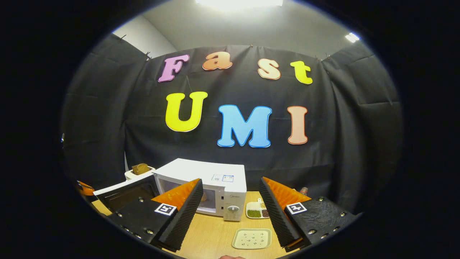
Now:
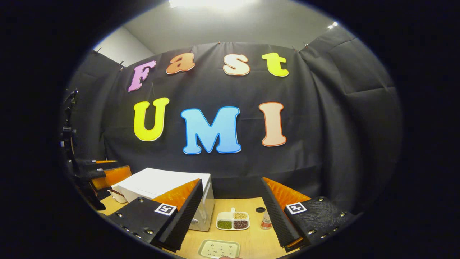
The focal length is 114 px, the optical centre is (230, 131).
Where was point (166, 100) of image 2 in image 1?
[205, 94]
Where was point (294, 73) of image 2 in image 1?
[317, 81]
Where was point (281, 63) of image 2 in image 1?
[307, 71]
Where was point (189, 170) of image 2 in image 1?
[222, 162]
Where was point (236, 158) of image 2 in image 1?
[265, 152]
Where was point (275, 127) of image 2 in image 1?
[299, 128]
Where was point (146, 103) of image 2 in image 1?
[182, 95]
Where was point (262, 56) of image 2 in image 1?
[290, 63]
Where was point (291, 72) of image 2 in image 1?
[314, 80]
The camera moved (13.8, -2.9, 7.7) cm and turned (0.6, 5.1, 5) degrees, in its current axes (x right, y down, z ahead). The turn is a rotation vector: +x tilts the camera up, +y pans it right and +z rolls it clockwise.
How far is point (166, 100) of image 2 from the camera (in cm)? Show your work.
Match in image 1: (205, 94)
Lens distortion: too large to triangulate
Depth by eye: about 61.8 cm
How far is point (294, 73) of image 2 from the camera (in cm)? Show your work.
Match in image 1: (317, 81)
Lens distortion: too large to triangulate
Depth by eye: about 64.8 cm
